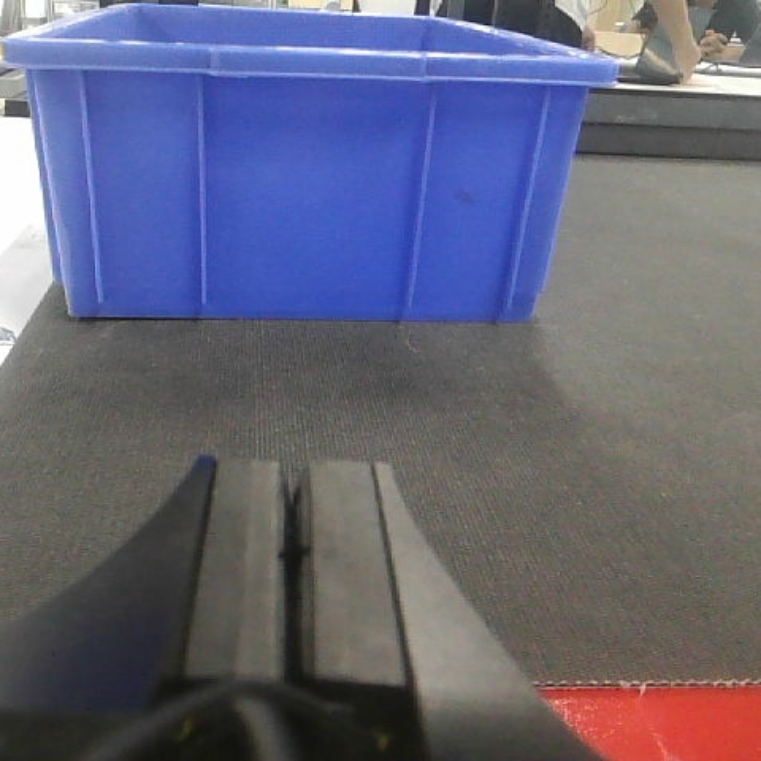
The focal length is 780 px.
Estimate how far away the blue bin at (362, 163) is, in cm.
46.6
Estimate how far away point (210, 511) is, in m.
0.101
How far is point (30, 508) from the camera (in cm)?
32.9
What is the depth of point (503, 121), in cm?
45.9
